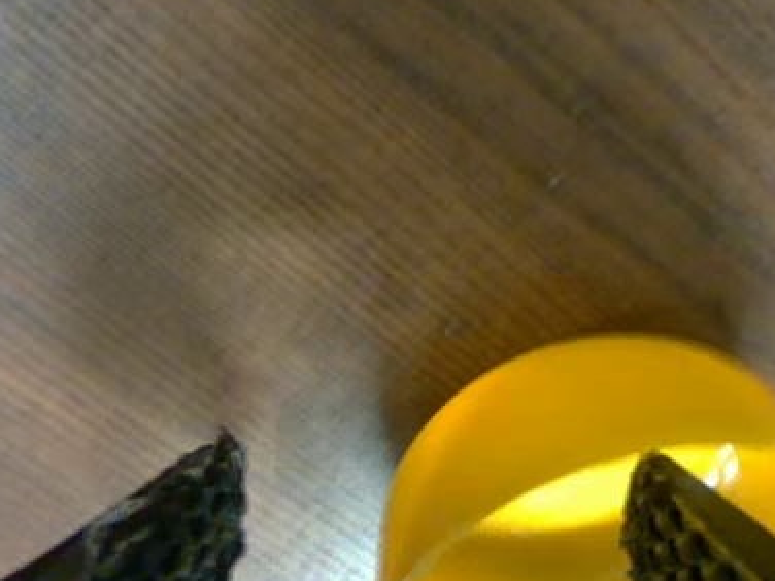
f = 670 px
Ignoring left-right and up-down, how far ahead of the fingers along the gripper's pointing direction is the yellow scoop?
around 0.7cm
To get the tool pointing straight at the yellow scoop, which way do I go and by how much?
1.0cm right, 2.2cm down
